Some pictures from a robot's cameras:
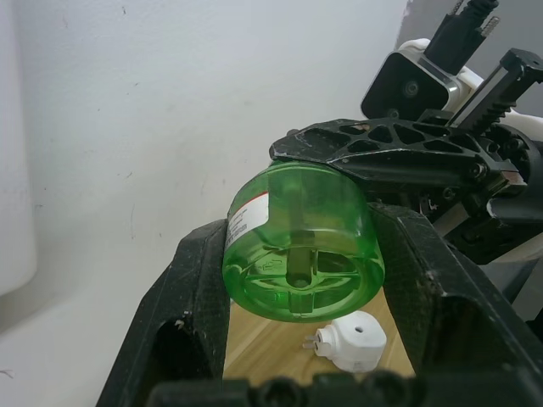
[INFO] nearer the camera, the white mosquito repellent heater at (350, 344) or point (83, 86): point (83, 86)
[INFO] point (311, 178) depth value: 4 inches
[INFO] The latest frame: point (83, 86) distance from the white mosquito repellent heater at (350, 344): 12 inches
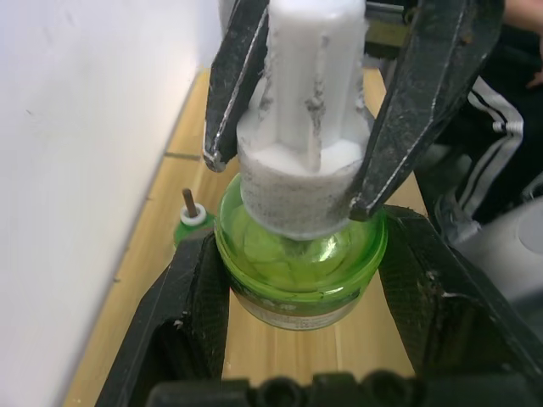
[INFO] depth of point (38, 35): 9 inches
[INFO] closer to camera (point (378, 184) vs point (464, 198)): point (378, 184)
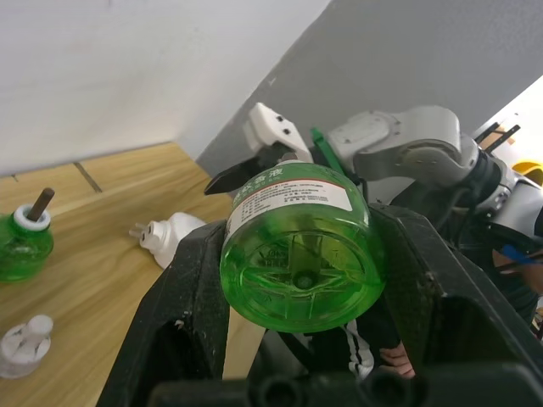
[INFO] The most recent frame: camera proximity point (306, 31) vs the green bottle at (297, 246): the green bottle at (297, 246)
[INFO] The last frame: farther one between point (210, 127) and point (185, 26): point (210, 127)
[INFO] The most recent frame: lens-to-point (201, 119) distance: 25 inches
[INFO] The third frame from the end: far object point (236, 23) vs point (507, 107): point (236, 23)
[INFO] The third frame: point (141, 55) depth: 13 inches
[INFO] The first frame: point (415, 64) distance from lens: 6 inches
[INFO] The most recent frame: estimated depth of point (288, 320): 4 inches
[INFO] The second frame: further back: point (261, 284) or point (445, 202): point (445, 202)
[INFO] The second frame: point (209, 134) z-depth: 3 inches
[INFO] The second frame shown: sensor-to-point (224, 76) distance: 3 inches
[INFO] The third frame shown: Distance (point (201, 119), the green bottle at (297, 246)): 23 inches
